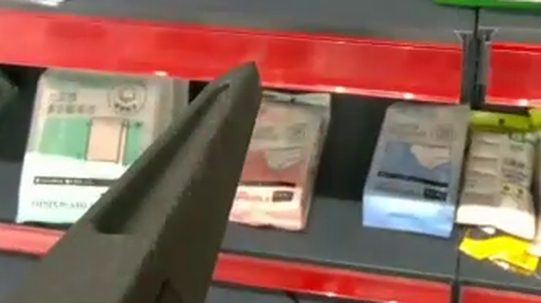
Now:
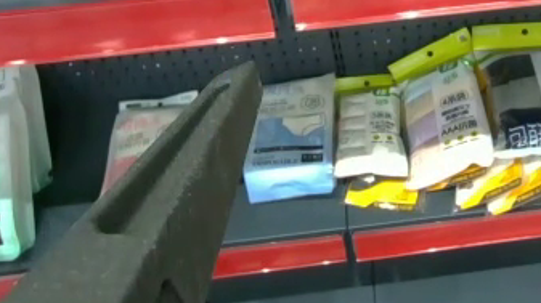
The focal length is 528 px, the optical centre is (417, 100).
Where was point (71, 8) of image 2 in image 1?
[257, 33]
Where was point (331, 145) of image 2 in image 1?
[456, 185]
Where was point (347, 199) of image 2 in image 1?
[462, 246]
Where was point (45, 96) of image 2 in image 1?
hidden
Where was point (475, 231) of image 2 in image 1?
out of view
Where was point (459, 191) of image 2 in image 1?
out of view
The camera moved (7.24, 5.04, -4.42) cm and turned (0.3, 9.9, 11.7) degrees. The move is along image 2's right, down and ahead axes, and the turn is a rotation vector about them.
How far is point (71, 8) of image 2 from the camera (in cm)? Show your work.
Match in image 1: (257, 33)
Lens distortion: small
With the camera's turn undone = (257, 33) rotated by (-0.3, -9.9, -11.7) degrees = (140, 77)
Shift in x = 140 − 71 = 69 px
Pixels from centre = 140 − 417 = -277 px
Depth = (focal length × move right − pixels from centre × move ahead) / shift = (528 × 7.24 − (-277) × (-4.42)) / 69 = (3822.72 − 1224.34) / 69 = 2598.38 / 69 = 37.7 cm
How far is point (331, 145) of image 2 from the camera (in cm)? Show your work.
Match in image 1: (456, 185)
Lens distortion: small
With the camera's turn undone = (456, 185) rotated by (-0.3, -9.9, -11.7) degrees = (382, 187)
Shift in x = 382 − 331 = 51 px
Pixels from centre = 382 − 417 = -35 px
Depth = (focal length × move right − pixels from centre × move ahead) / shift = (528 × 7.24 − (-35) × (-4.42)) / 51 = (3822.72 − 154.7) / 51 = 3668.02 / 51 = 71.9 cm
